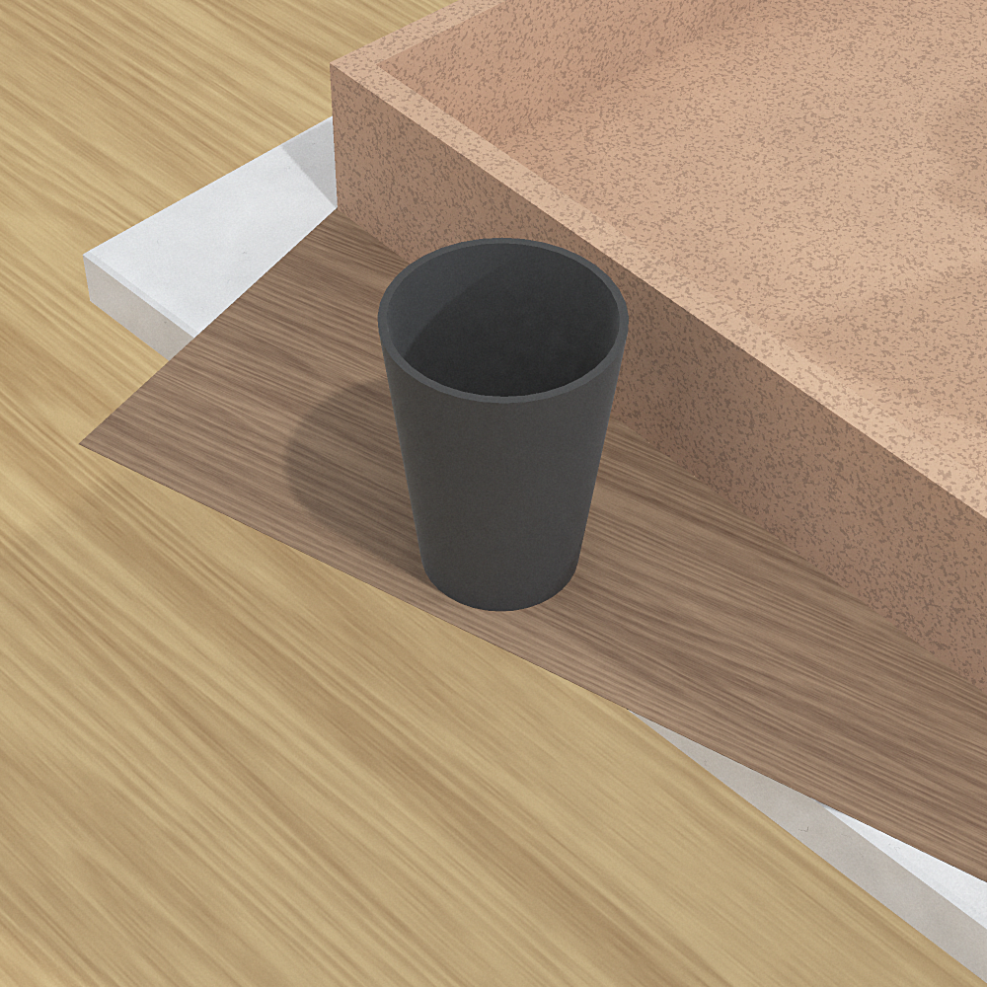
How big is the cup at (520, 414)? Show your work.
True span ≈ 13.0 cm
Endpoints: (487, 238), (554, 595)
Span in the image = √((554 − 487)² + (595 − 238)²) = 363 px
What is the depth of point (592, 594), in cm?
78.1
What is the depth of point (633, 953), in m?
1.442
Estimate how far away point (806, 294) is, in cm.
89.3
